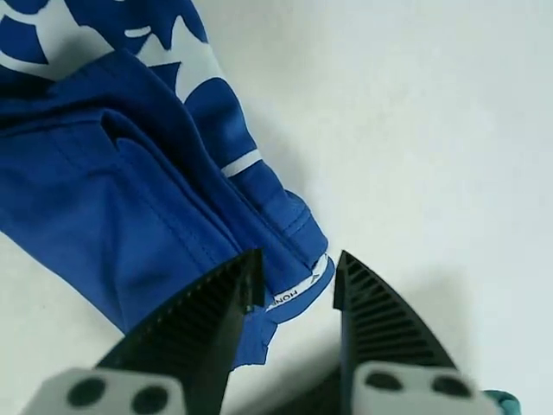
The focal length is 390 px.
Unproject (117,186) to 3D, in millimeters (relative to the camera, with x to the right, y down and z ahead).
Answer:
(-60, -8, 141)

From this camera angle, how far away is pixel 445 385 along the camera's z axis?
0.246 feet

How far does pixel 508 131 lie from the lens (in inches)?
8.73

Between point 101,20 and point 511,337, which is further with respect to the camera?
point 511,337

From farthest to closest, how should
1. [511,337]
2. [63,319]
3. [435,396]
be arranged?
[511,337] → [63,319] → [435,396]

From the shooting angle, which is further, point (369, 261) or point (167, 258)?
point (369, 261)

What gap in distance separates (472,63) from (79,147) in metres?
0.19

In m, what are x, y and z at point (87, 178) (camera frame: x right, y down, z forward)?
(-0.069, -0.010, 0.138)

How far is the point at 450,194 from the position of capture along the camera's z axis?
221 millimetres

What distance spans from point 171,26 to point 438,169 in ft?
0.50

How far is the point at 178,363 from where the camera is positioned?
0.274 ft

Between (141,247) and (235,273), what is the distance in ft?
0.17

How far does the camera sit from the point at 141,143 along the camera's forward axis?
0.13 meters

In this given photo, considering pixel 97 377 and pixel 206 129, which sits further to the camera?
pixel 206 129

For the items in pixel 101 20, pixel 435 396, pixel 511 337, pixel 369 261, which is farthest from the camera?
pixel 511 337

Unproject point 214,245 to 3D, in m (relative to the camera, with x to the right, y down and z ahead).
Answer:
(-0.027, 0.015, 0.151)

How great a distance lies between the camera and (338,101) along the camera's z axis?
187mm

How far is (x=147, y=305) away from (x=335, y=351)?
0.12m

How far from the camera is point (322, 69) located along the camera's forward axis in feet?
0.59

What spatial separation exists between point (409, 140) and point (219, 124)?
0.11 metres

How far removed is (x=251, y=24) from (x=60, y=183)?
3.88 inches

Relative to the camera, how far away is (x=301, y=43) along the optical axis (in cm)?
17.4

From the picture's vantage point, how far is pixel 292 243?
6.05 inches
